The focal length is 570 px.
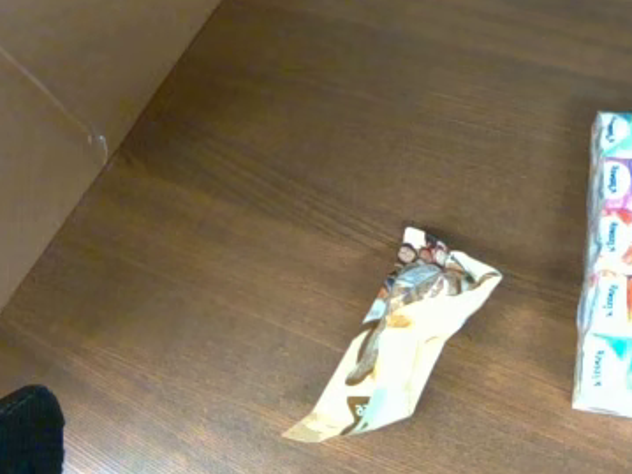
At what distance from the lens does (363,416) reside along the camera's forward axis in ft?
1.500

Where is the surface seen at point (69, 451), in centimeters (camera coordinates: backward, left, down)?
(-56.8, 22.2, 19.6)

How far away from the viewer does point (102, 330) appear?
0.614 m

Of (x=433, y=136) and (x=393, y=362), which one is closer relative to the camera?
(x=393, y=362)

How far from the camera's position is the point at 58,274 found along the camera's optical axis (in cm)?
66.0

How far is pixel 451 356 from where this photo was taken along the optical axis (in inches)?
19.70

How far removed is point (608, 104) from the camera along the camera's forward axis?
557 millimetres

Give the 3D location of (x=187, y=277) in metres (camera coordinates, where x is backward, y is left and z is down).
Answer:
(-0.612, 0.128, 0.041)

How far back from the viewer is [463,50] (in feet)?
2.097

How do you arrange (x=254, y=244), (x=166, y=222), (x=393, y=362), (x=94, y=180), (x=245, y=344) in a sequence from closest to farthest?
(x=393, y=362) < (x=245, y=344) < (x=254, y=244) < (x=166, y=222) < (x=94, y=180)

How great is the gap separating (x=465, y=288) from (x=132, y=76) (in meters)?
0.476

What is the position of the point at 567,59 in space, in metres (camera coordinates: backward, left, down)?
(-0.593, -0.278, -0.198)

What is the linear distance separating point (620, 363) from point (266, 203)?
0.379 meters

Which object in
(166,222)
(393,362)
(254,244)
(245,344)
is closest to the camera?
(393,362)

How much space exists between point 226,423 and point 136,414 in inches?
3.53

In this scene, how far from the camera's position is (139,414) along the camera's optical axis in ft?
1.848

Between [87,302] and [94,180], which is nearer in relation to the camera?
[87,302]

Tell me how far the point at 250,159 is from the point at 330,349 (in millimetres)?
240

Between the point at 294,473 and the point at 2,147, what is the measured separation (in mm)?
416

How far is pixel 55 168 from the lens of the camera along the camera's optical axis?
2.154ft

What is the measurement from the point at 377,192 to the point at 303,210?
80 mm

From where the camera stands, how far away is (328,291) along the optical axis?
22.07 inches

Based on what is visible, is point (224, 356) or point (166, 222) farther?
point (166, 222)
